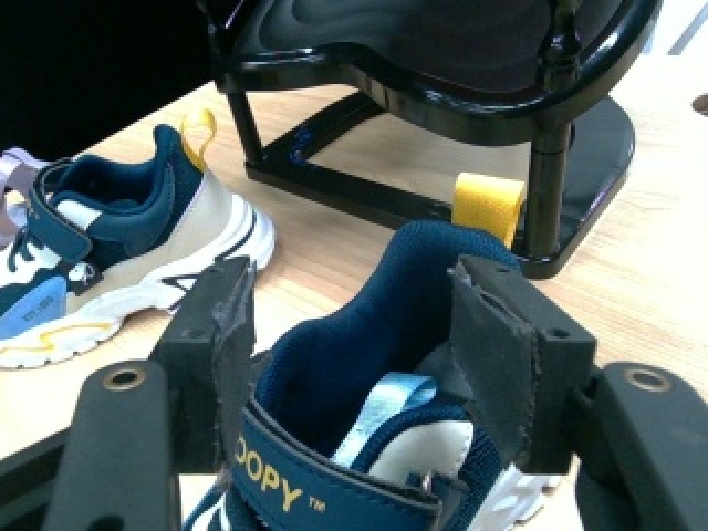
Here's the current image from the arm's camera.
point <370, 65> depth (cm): 27
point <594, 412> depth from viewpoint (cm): 7
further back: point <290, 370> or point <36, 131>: point <36, 131>
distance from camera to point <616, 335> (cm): 24
